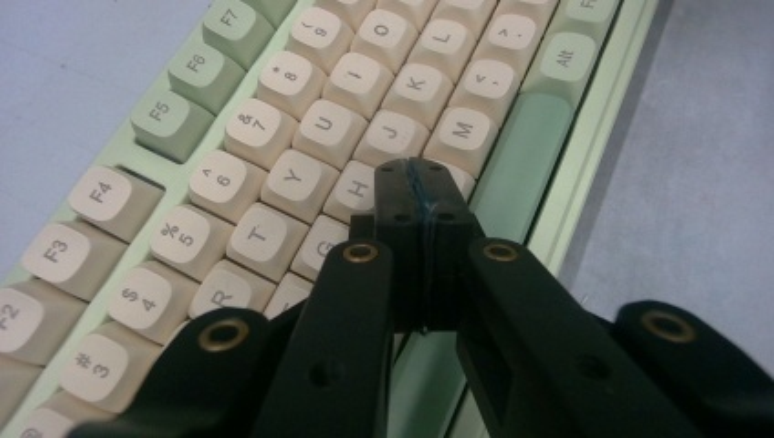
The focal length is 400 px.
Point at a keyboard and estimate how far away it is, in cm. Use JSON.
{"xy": [274, 90], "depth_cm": 11.9}
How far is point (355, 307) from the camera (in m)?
0.064
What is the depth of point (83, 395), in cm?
9.5
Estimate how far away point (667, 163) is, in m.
0.133
